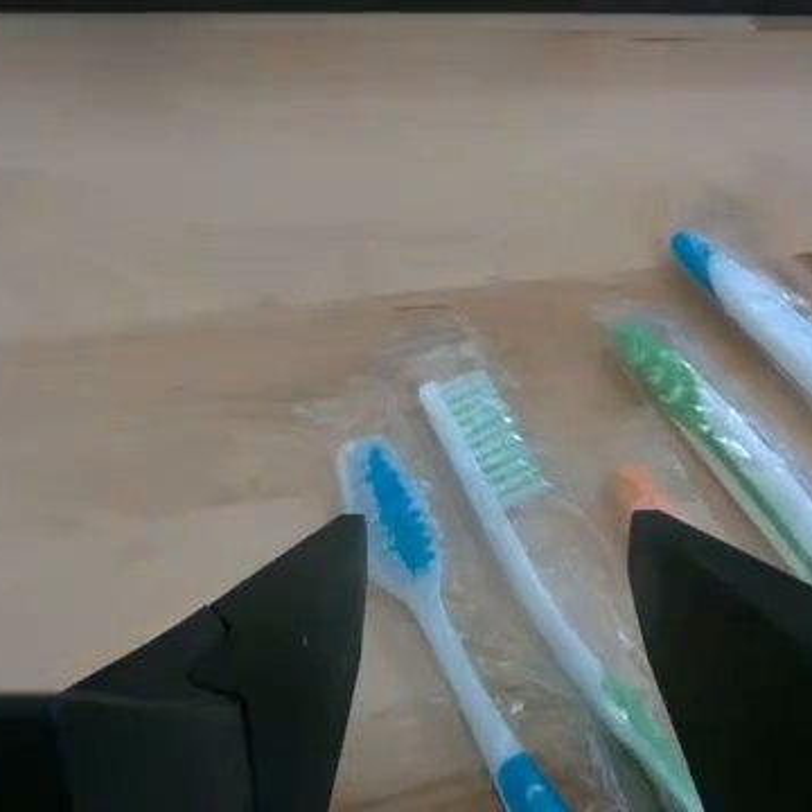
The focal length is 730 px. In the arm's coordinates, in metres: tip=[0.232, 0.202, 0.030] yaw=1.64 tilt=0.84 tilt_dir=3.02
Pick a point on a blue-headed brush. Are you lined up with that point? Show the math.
Blue-headed brush: pixel (395, 517)
Going straight down, the gripper lands at: (446, 602)
Error right in the image ≈ -0.012 m
Error up in the image ≈ 0.016 m
Image right, in the arm's axes = (cos(yaw), sin(yaw)) = (cos(1.64), sin(1.64)) = (-0.069, 0.998)
Image up, in the arm's axes = (-sin(yaw), cos(yaw)) = (-0.998, -0.069)
Move = error right * image right + error up * image up = -0.012 * (-0.069, 0.998) + 0.016 * (-0.998, -0.069) = (-0.015, -0.013) m
Goal = tip + move = (0.232, 0.202) + (-0.015, -0.013) = (0.217, 0.189) m
Length of the move = sqrt((-0.015)^2 + (-0.013)^2) = 0.01985 m
Lined up (within 0.02 m)? 0.01985 < 0.02, so yes
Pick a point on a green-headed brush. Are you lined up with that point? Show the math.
Green-headed brush: pixel (481, 440)
Going straight down, the gripper lands at: (446, 602)
Error right in the image ≈ 0.007 m
Error up in the image ≈ 0.036 m
Image right, in the arm's axes = (cos(yaw), sin(yaw)) = (cos(1.64), sin(1.64)) = (-0.069, 0.998)
Image up, in the arm's axes = (-sin(yaw), cos(yaw)) = (-0.998, -0.069)
Move = error right * image right + error up * image up = 0.007 * (-0.069, 0.998) + 0.036 * (-0.998, -0.069) = (-0.036, 0.005) m
Goal = tip + move = (0.232, 0.202) + (-0.036, 0.005) = (0.196, 0.207) m
Length of the move = sqrt((-0.036)^2 + 0.005^2) = 0.036 m
Lined up (within 0.02 m)? 0.036 >= 0.02, so no
